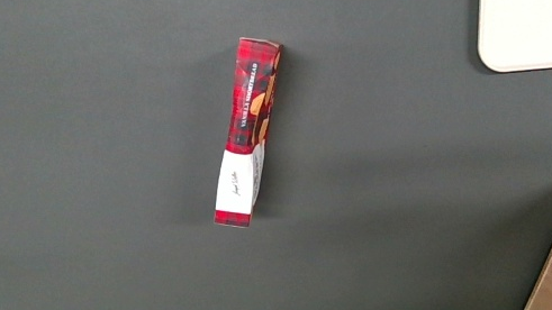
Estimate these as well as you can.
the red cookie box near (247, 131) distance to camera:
48.3 centimeters.
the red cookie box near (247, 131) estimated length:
22.1 centimeters.
